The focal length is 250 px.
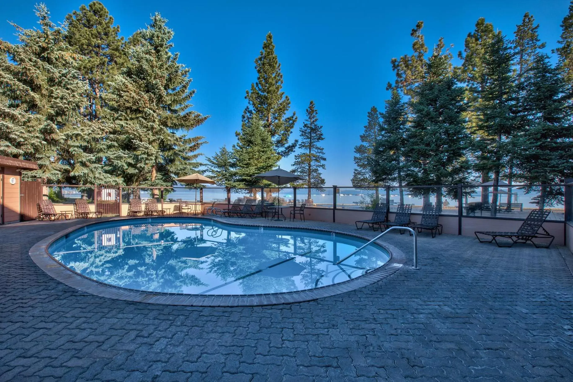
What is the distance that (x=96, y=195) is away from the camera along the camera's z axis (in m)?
13.0

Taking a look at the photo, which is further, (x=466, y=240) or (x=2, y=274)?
(x=466, y=240)

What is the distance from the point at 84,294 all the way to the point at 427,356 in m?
3.71

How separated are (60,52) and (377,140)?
65.4ft

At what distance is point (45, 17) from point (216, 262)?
1890 cm

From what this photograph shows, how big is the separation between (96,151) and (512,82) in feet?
83.3

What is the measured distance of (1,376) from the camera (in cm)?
165

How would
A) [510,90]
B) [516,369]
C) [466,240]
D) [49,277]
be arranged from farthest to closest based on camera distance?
[510,90]
[466,240]
[49,277]
[516,369]

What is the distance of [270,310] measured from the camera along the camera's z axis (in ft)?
8.98

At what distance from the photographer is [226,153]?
20.9 meters

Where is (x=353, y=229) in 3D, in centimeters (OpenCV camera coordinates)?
(240, 136, 900)

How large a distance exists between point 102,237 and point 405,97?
22693 mm

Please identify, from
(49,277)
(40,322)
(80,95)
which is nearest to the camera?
(40,322)

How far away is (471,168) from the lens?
46.1 ft

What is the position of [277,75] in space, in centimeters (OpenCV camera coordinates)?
(-76, -1004, 2197)

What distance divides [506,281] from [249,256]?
16.5 ft

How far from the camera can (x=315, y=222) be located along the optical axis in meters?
11.3

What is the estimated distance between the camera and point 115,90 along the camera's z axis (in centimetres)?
1648

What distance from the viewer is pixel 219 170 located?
69.2 feet

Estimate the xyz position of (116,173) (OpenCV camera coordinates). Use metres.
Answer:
(-11.37, -1.16, 16.95)

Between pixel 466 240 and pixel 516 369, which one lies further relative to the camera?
pixel 466 240

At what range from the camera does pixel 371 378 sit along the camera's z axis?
5.51ft

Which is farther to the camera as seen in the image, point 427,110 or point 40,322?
point 427,110
